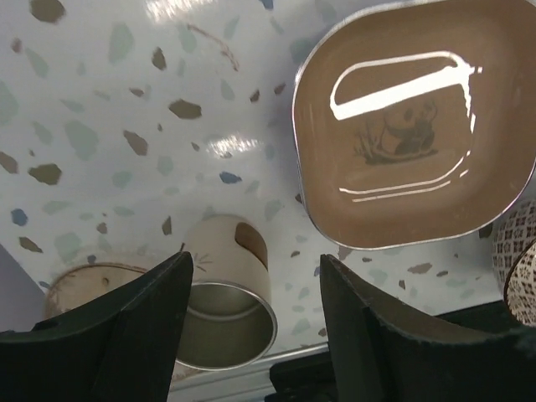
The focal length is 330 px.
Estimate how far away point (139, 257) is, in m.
0.270
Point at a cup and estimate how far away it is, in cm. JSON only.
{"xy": [229, 328], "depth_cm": 22.3}
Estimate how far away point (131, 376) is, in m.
0.082
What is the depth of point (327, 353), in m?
0.338
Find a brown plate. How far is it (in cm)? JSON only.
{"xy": [414, 105], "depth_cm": 21.1}
